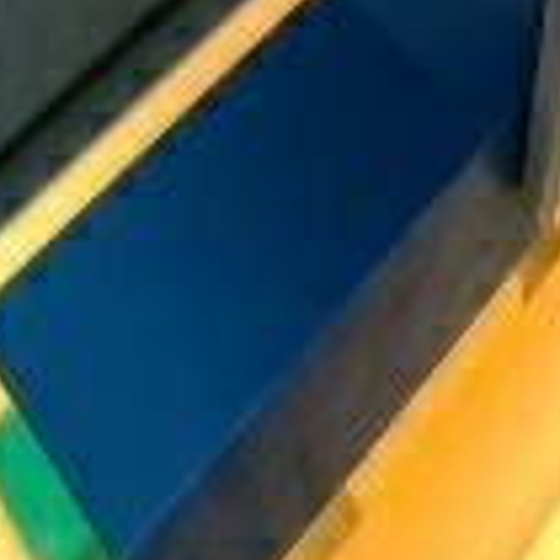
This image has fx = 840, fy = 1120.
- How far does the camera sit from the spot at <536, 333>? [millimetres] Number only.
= 245
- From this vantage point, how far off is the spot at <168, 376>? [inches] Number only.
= 4.3
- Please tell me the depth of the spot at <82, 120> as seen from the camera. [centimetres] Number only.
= 36.9
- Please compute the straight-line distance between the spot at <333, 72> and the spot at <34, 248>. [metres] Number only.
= 0.173
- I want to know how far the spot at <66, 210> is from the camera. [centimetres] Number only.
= 28.0
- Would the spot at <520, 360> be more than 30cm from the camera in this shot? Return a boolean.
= false
